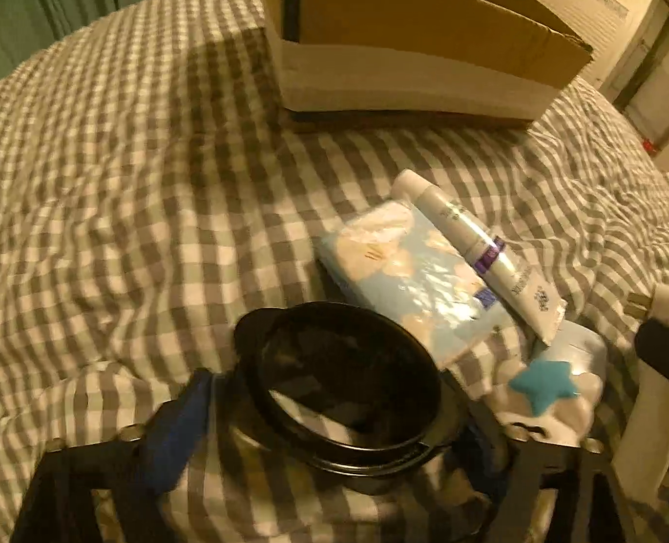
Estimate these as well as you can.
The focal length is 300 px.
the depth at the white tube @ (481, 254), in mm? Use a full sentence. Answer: In this image, the depth of the white tube @ (481, 254) is roughly 133 mm.
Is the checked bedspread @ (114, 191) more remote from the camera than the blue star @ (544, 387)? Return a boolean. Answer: true
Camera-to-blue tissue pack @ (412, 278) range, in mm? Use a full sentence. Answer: The z-distance from the camera to the blue tissue pack @ (412, 278) is 114 mm.
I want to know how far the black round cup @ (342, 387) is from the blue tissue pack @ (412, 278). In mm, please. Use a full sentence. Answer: The black round cup @ (342, 387) and the blue tissue pack @ (412, 278) are 49 mm apart.
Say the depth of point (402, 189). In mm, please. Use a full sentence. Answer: Point (402, 189) appears at a camera distance of 149 mm.
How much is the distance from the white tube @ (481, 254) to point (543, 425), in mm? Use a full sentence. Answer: The straight-line distance between the white tube @ (481, 254) and point (543, 425) is 84 mm.
